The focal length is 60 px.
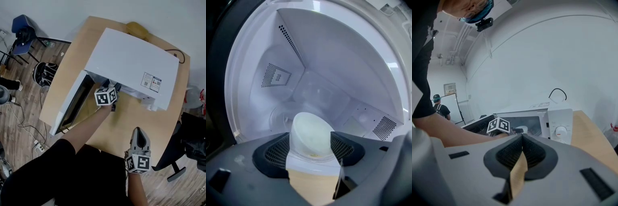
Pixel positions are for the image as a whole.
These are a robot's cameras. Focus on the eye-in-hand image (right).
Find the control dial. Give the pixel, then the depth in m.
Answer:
[561, 130], 0.145 m

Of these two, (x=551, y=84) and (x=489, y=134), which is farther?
(x=551, y=84)

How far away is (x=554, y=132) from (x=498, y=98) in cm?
107.7

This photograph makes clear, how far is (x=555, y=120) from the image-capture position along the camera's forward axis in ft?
0.526

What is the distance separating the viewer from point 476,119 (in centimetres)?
206.1

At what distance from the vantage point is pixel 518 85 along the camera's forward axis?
84.1cm

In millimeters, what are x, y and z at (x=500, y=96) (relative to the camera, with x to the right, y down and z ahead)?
(-273, -119, 1093)

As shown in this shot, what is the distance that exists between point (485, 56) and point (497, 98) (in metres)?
1.045

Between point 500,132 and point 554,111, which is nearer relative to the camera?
point 554,111

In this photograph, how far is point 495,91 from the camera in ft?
3.721

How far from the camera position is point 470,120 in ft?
6.682

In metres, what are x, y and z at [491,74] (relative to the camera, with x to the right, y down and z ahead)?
(-0.468, -0.554, 1.104)

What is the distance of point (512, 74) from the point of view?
2.789ft

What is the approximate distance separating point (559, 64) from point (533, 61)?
310 mm

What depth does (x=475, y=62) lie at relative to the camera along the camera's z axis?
4.611 feet

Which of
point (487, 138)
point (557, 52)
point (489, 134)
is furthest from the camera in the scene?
point (557, 52)

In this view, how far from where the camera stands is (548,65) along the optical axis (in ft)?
1.830

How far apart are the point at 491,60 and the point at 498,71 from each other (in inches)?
13.65
